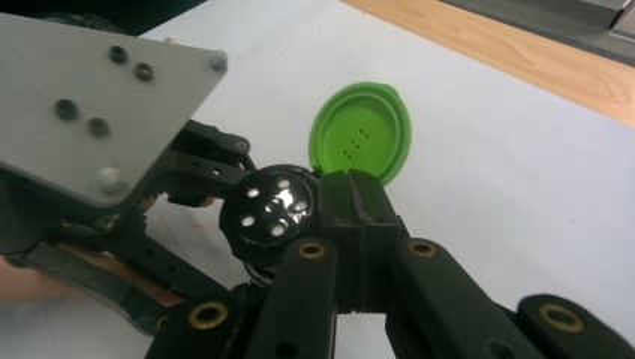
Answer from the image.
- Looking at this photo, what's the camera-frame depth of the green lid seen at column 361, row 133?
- roughly 12 cm
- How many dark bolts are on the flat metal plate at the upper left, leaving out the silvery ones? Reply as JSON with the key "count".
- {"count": 4}
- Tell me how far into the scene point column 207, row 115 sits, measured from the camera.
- roughly 30 cm
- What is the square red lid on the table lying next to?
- The lid is round and green, beside the gripper's fingertips.
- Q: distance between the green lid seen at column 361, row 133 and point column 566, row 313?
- roughly 8 cm
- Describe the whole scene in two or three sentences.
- A dark gripper reaches over a white surface with a wooden strip along its far edge. A round green lid lies on the surface, and a shiny black round piece with pale spots sits beside the gripper's fingers. At the left are a grey metal plate with bolts and other black mechanical parts.
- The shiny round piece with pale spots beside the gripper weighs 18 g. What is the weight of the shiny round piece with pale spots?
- 18 g
